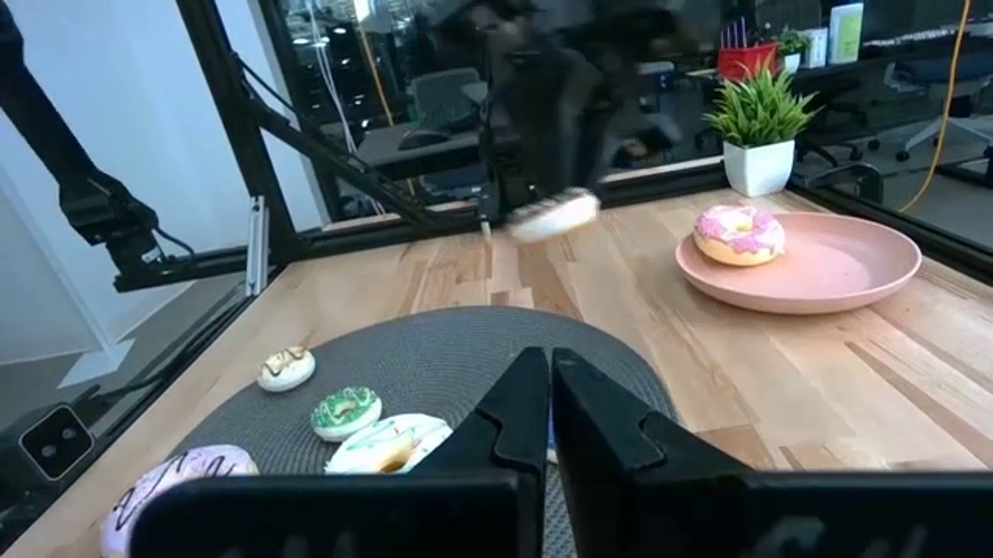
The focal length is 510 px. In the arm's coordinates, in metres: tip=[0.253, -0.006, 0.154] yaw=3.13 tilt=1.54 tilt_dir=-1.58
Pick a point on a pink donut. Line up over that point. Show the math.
Pink donut: at (737, 233)
Spot straight below the gripper: below the image
Error right in the image: about 0.195 m
Error up in the image: about 0.373 m
Image right, in the arm's axes = (cos(yaw), sin(yaw)) = (cos(3.13), sin(3.13)) = (-1.000, 0.012)
Image up, in the arm's axes = (-sin(yaw), cos(yaw)) = (-0.012, -1.000)
Move = error right * image right + error up * image up = 0.195 * (-1.000, 0.012) + 0.373 * (-0.012, -1.000) = (-0.199, -0.371) m
Target = tip + move = (0.253, -0.006) + (-0.199, -0.371) = (0.054, -0.377) m
Distance to move = sqrt((-0.199)^2 + (-0.371)^2) = 0.421 m
Lined up to begin with (within 0.02 m)? 0.421 >= 0.02, so no
